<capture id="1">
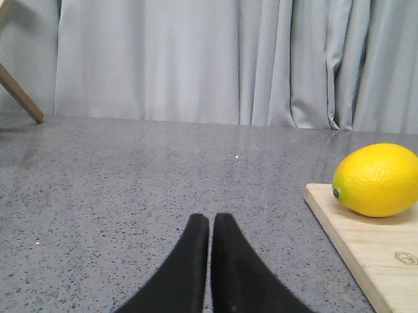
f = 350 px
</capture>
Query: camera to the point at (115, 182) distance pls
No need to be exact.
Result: The depth is 0.42m.
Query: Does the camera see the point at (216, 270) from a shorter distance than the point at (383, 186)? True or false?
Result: true
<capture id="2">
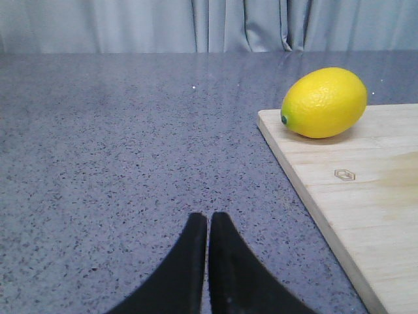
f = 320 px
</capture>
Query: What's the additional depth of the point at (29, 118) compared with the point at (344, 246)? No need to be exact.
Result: About 0.19m further away.
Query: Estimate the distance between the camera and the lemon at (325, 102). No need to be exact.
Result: That's 0.29m.
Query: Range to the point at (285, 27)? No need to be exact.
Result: I'd say 0.67m.
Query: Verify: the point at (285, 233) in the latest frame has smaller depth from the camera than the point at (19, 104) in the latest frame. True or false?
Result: true
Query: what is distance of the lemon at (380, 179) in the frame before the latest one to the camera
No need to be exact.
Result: It's 0.30m away.
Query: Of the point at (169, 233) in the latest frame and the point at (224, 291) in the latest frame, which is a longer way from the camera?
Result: the point at (169, 233) in the latest frame
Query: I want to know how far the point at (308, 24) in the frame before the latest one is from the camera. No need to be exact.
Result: Estimated at 0.64m.
